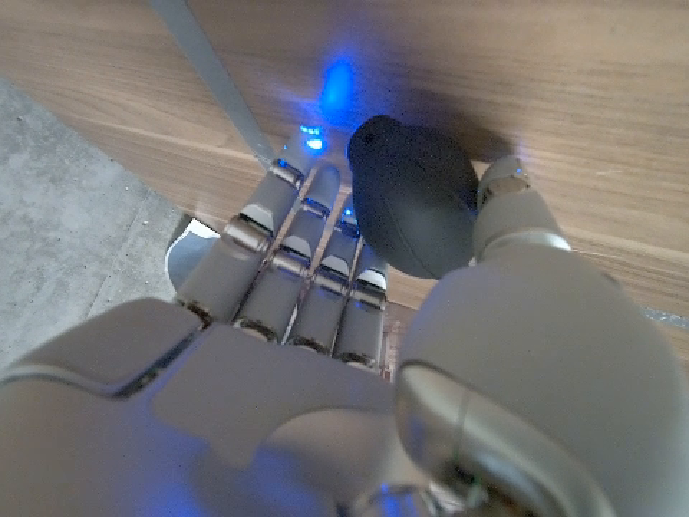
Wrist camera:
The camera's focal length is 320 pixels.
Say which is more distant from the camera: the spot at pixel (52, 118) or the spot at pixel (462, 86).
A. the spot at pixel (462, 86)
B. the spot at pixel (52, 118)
B. the spot at pixel (52, 118)
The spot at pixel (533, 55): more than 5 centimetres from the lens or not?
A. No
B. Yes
B. Yes
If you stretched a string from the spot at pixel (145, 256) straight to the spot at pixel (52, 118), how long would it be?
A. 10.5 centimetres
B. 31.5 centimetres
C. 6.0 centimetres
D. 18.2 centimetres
D. 18.2 centimetres
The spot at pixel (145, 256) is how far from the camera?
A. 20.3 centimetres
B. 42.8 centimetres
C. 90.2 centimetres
B. 42.8 centimetres
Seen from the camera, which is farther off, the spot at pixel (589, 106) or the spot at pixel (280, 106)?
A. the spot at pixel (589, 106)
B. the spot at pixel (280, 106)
B. the spot at pixel (280, 106)
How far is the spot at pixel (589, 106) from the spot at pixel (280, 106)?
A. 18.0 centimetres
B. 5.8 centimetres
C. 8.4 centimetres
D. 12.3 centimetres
D. 12.3 centimetres
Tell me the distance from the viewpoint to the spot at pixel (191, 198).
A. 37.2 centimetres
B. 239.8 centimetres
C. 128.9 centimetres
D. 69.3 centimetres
A. 37.2 centimetres
